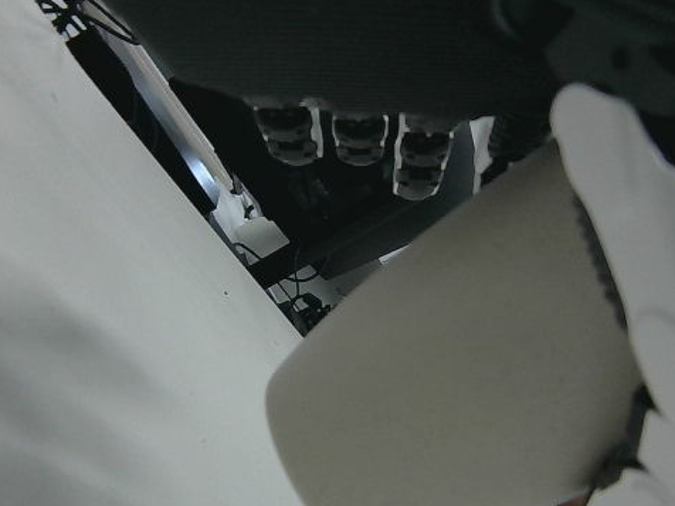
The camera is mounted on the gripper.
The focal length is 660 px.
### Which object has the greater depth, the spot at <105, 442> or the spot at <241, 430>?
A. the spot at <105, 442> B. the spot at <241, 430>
B

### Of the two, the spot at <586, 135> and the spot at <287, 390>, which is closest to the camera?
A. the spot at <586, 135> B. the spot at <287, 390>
A

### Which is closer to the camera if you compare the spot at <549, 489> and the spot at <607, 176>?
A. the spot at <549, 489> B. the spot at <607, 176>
B

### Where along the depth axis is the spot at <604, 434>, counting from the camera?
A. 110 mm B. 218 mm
A

